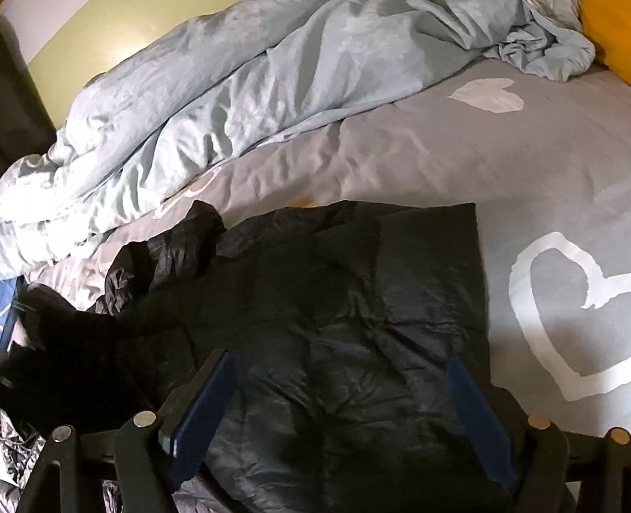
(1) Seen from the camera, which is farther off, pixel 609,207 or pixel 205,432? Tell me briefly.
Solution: It's pixel 609,207.
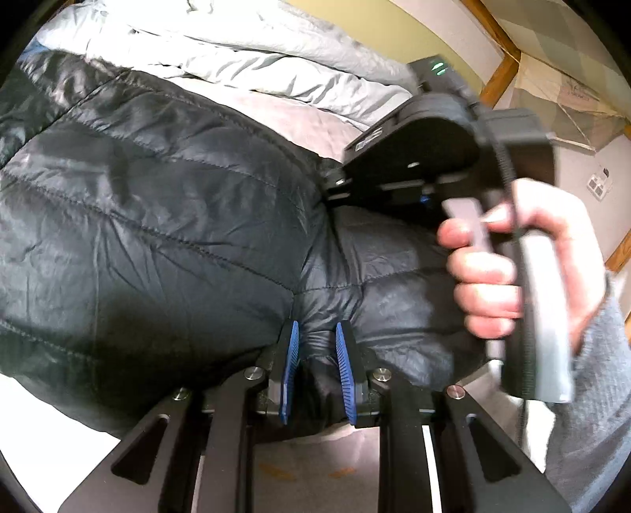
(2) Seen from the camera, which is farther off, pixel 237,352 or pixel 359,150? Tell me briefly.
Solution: It's pixel 359,150.
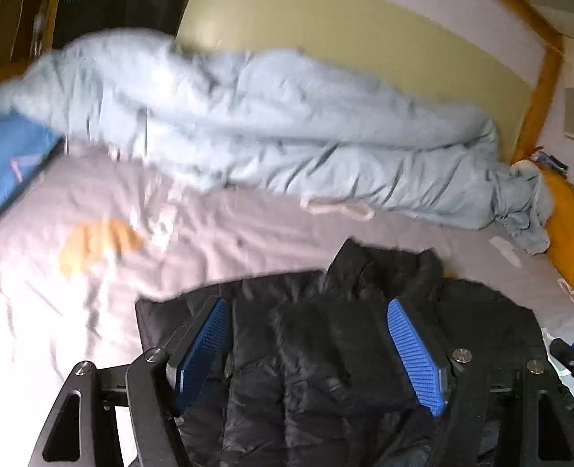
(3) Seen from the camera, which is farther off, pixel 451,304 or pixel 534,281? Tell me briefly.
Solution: It's pixel 534,281.
